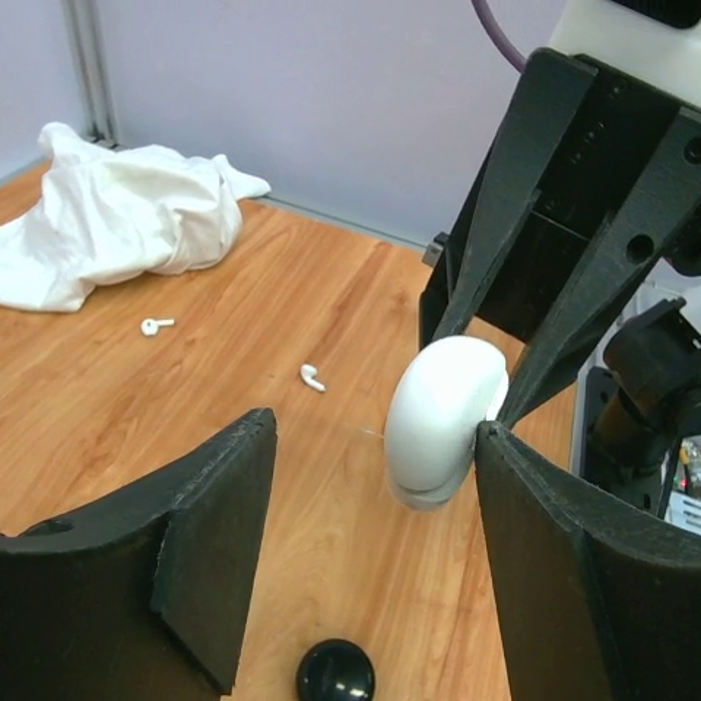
Prompt: State the lateral offset of the white charging case at (444, 416) with respect to the gripper tips.
Response: 1.9 cm right

